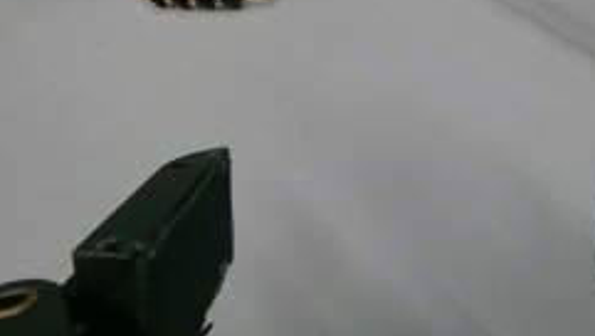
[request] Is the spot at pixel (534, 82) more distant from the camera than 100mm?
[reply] Yep.
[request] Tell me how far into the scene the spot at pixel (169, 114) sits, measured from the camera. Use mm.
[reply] 185mm or so.
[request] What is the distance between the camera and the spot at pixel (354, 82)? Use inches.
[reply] 7.2in.
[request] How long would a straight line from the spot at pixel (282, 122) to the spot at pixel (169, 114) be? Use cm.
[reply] 3.9cm
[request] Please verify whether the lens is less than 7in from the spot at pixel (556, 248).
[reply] Yep.
